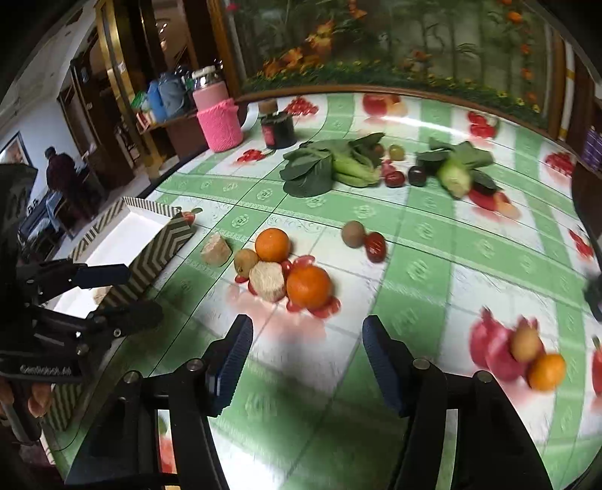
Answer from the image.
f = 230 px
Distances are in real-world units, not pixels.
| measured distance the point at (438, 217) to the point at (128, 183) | 397 centimeters |
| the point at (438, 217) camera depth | 22 centimeters |
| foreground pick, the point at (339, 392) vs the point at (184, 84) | the point at (339, 392) |
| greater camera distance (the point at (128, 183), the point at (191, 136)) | the point at (128, 183) |
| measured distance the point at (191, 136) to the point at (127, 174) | 262 centimeters |
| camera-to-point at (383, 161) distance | 30 centimeters |
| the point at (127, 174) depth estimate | 271 centimeters |
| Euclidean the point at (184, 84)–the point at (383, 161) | 159 centimeters |
